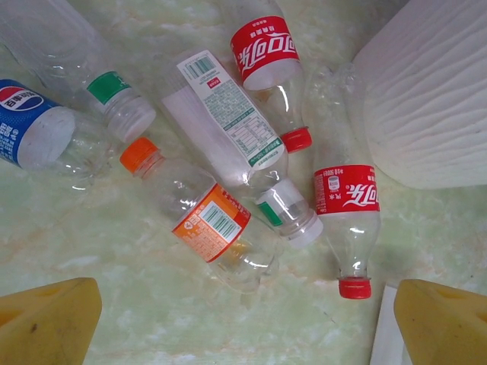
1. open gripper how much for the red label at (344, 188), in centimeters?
About 5.8 cm across.
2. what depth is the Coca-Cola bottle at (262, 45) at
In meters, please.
0.281 m or so.
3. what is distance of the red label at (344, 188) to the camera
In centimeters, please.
That's 28.4 cm.
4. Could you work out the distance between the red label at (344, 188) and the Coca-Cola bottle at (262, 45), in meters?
The distance is about 0.156 m.
